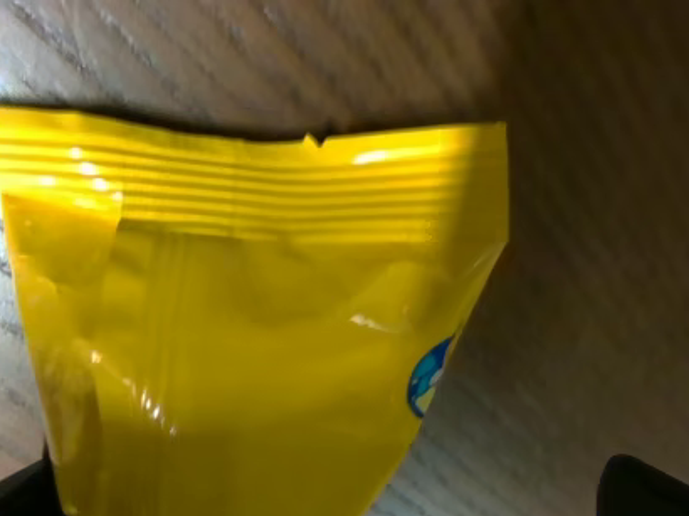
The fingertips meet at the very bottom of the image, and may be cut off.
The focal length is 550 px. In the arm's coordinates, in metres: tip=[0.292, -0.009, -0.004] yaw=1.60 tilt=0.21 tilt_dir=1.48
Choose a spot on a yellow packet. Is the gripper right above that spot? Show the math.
Yellow packet: at (251, 276)
Going straight down, the gripper lands at: (314, 460)
Error right in the picture: about -0.011 m
Error up in the picture: about 0.044 m
Picture right, in the arm's axes = (cos(yaw), sin(yaw)) = (cos(1.60), sin(1.60)) = (-0.029, 1.000)
Picture up, in the arm's axes = (-sin(yaw), cos(yaw)) = (-1.000, -0.029)
Move = error right * picture right + error up * picture up = -0.011 * (-0.029, 1.000) + 0.044 * (-1.000, -0.029) = (-0.044, -0.012) m
Goal = tip + move = (0.292, -0.009) + (-0.044, -0.012) = (0.248, -0.021) m
Distance to move = sqrt((-0.044)^2 + (-0.012)^2) = 0.046 m
Lined up (within 0.02 m)? 0.046 >= 0.02, so no
